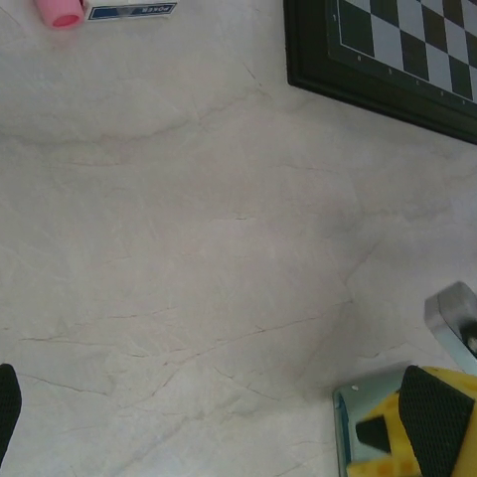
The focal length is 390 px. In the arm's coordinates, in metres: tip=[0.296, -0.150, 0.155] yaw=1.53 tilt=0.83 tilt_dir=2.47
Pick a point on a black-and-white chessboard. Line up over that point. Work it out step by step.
Black-and-white chessboard: pixel (446, 50)
Where the gripper would land: (69, 347)
Offset right in the image: about 0.333 m
Offset up in the image: about 0.269 m
Image right, in the arm's axes = (cos(yaw), sin(yaw)) = (cos(1.53), sin(1.53)) = (0.041, 0.999)
Image up, in the arm's axes = (-sin(yaw), cos(yaw)) = (-0.999, 0.041)
Move = offset right * image right + offset up * image up = 0.333 * (0.041, 0.999) + 0.269 * (-0.999, 0.041) = (-0.255, 0.344) m
Target = tip + move = (0.296, -0.150) + (-0.255, 0.344) = (0.041, 0.194) m
Distance to move = sqrt((-0.255)^2 + 0.344^2) = 0.428 m
Lined up before the move (within 0.02 m)? 0.428 >= 0.02, so no
